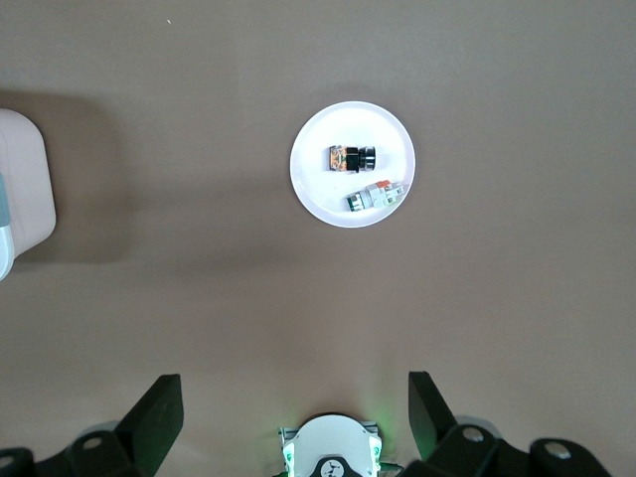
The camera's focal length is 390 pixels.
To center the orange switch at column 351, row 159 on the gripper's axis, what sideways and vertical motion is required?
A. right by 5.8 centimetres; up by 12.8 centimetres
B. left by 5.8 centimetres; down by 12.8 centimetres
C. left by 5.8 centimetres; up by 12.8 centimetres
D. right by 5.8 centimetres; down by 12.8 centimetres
A.
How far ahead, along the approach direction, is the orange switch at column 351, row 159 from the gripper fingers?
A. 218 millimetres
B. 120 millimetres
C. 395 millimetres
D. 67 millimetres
C.
